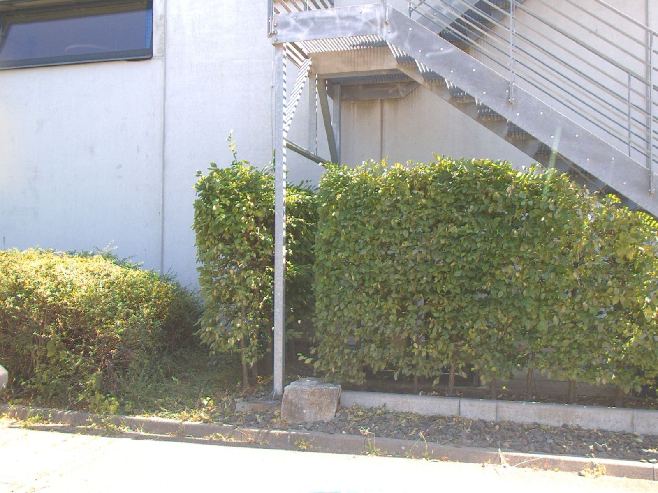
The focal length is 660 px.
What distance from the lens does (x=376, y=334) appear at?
18.1ft

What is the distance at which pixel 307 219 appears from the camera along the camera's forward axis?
6.65 meters

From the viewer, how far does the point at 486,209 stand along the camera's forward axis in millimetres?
5251

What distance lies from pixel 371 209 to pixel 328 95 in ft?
6.99

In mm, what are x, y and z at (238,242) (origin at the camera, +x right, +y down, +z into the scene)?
(-800, -32, 5883)

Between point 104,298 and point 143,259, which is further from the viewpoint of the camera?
point 143,259

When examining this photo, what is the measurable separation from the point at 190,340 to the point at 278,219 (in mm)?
1971

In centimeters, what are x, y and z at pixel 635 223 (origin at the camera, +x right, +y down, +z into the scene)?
(228, -16, 495)

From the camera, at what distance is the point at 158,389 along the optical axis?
5.99 metres

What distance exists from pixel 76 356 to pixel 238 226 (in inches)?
72.4

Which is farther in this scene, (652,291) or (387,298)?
(387,298)

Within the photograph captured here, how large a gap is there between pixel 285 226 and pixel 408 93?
227cm

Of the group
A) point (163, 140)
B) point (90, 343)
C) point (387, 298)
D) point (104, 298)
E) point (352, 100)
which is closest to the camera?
point (387, 298)

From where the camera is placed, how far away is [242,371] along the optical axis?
20.9 ft

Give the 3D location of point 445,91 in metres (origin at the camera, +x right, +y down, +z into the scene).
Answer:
(1.12, -1.43, 6.42)

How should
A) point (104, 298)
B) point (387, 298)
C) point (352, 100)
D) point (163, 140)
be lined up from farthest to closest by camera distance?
point (163, 140), point (352, 100), point (104, 298), point (387, 298)

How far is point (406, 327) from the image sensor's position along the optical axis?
546 centimetres

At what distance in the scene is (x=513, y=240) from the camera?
5171mm

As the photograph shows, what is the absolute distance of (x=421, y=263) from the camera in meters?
5.40

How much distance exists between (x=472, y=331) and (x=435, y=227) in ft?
2.77

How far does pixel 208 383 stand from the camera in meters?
6.20

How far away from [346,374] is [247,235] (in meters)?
1.50

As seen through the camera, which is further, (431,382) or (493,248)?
(431,382)
